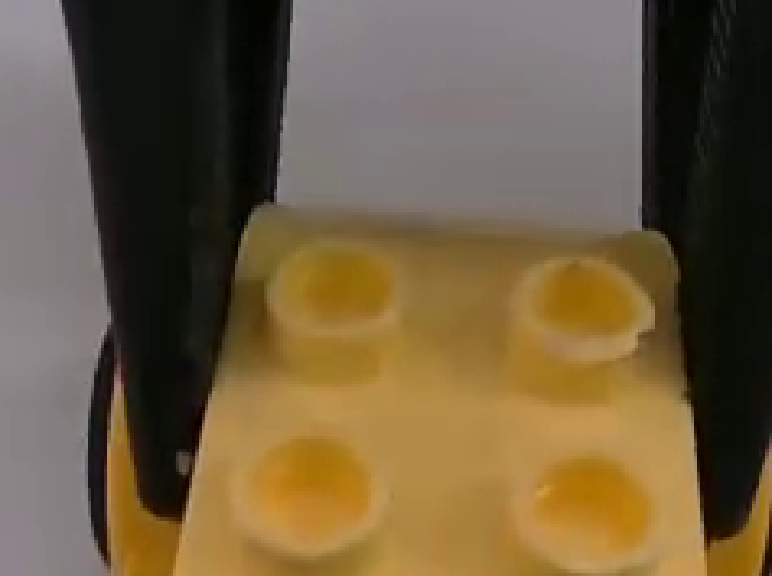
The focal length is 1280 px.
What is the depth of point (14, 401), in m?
0.14
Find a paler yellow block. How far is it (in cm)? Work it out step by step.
Location: (447, 535)
Opposite edges: (195, 485), (699, 521)
Span in pixels = sqrt((699 - 195)**2 + (521 - 485)**2) = 505 px
True span ~ 3.2 cm
Depth = focal length * true span / span in pixels = 1280 * 3.2 / 505 = 8.1 cm
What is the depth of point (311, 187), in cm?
17.4
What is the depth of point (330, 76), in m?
0.19
